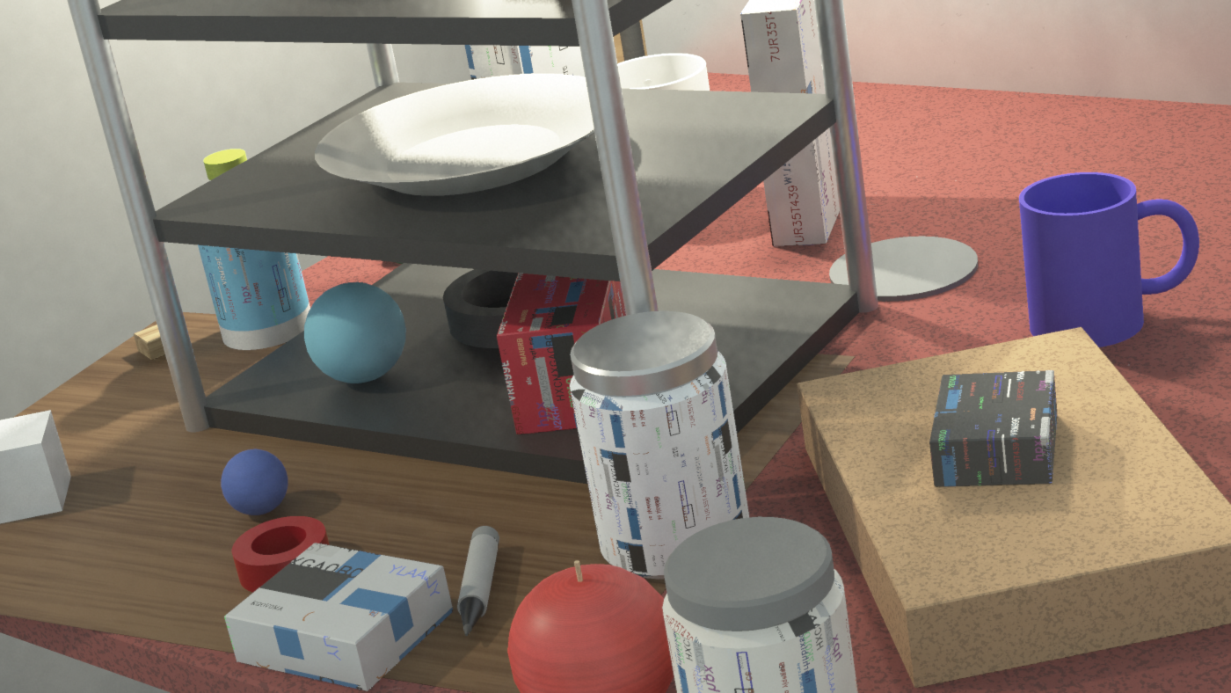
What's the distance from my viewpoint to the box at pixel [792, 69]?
The depth is 1423 mm.
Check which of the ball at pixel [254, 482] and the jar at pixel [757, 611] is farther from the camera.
The farther one is the ball.
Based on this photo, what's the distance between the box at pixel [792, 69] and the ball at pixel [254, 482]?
Straight line: 487 mm.
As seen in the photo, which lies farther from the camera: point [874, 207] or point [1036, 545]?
It's point [874, 207].
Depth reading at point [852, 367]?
1284 mm.
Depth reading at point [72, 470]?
Its depth is about 1330 mm.
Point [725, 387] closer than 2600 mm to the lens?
yes
